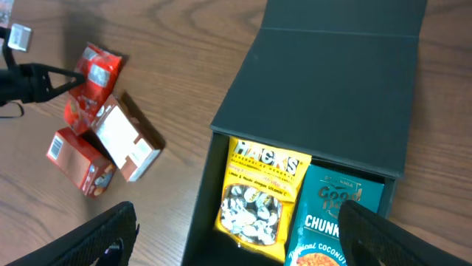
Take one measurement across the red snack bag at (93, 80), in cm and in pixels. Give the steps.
Actual span ~ 17.3 cm
Edges: (75, 131), (104, 51)
Span in pixels = sqrt((104 - 75)**2 + (131 - 51)**2) = 85 px
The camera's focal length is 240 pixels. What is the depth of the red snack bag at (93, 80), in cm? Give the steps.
Depth = focal length * actual span / span in pixels = 240 * 17.3 / 85 = 48.8 cm
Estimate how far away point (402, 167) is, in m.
0.21
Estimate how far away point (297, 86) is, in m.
0.29
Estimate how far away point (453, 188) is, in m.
0.26
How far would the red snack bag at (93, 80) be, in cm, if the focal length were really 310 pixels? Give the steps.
Depth = focal length * actual span / span in pixels = 310 * 17.3 / 85 = 63.1 cm
